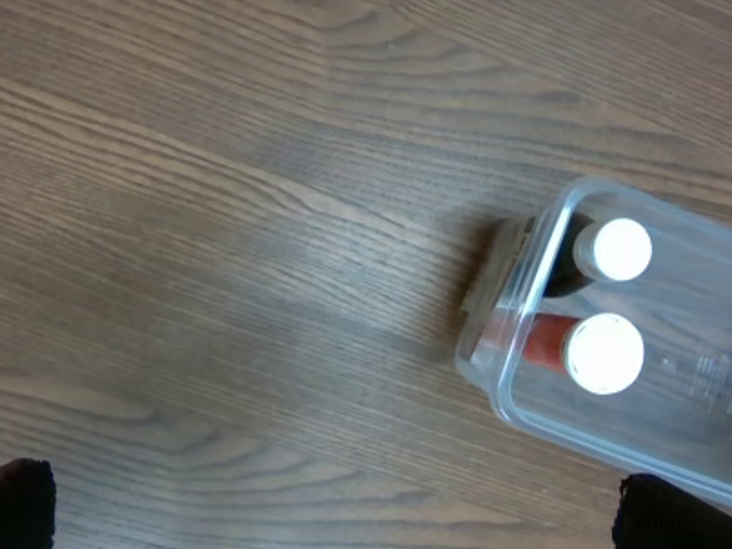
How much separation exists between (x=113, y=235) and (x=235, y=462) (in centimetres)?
15.9

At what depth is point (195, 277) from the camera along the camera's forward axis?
359mm

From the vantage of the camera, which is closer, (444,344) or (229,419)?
(229,419)

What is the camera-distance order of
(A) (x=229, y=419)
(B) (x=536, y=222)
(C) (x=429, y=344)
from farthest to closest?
(C) (x=429, y=344) → (A) (x=229, y=419) → (B) (x=536, y=222)

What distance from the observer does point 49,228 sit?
343 millimetres

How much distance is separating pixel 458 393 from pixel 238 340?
0.147m

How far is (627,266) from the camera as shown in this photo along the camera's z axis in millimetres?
287

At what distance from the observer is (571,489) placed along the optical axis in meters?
0.407

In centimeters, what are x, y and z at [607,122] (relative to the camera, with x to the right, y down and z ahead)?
(16.3, -10.3, 41.1)

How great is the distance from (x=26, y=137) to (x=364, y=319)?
0.763 feet

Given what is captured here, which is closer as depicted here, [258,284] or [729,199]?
[258,284]

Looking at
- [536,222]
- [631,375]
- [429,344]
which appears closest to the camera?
[631,375]

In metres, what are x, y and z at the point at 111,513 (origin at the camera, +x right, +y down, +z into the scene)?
(-0.156, 0.147, 0.349)

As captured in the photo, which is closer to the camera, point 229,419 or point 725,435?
point 229,419

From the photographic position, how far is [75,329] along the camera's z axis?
0.346 metres

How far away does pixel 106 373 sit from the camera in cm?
34.9

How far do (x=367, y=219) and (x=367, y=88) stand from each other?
0.083 m

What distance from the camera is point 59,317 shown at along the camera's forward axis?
344 mm

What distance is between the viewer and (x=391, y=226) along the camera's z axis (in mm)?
382

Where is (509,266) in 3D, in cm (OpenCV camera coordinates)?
(8.4, -0.5, 35.2)

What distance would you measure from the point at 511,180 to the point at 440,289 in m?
0.087

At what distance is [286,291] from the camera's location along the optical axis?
0.369 meters

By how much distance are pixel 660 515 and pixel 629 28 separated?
0.409 meters
